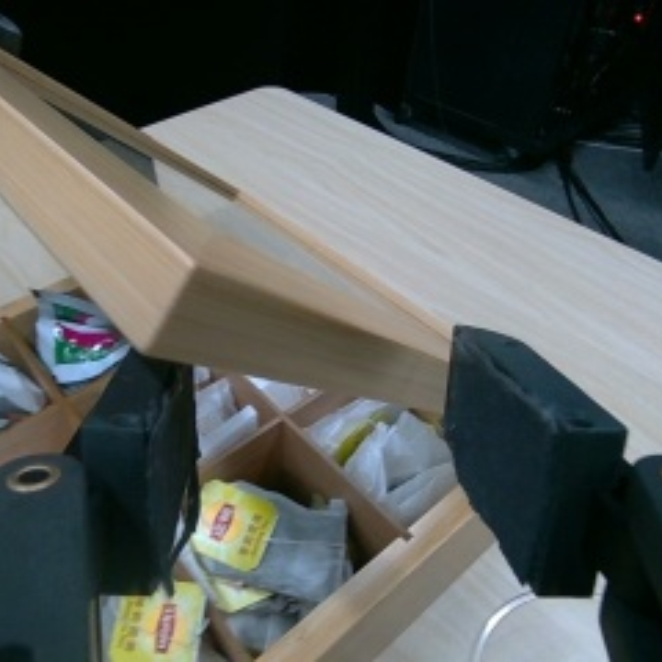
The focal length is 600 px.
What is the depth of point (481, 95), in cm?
166.3
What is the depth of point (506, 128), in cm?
168.0
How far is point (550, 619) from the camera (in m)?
0.264
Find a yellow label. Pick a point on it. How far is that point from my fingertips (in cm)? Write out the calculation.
Where the fingertips would meet: pixel (316, 365), depth ≈ 11.2 cm
Yellow label: pixel (238, 517), depth ≈ 23.4 cm
Ahead = object depth − fingertip depth = 23.4 − 11.2 = 12.2 cm
Right of the fingertips ≈ -2.1 cm
Down from the fingertips ≈ 6.6 cm
Straight-line distance = √(ahead² + right² + down²) = √(12.2² + (-2.1)² + 6.6²) = 14.0 cm
